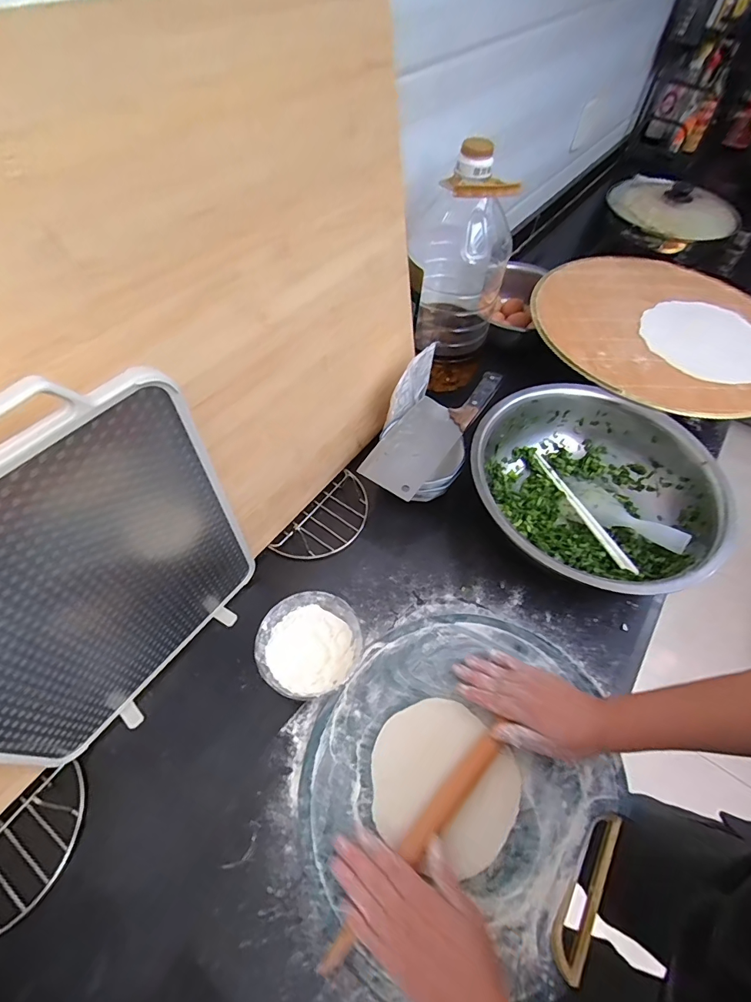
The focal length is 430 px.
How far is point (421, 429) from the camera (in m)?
0.631
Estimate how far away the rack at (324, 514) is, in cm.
64.8
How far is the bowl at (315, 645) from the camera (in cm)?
52.2
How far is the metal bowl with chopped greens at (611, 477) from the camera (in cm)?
63.2
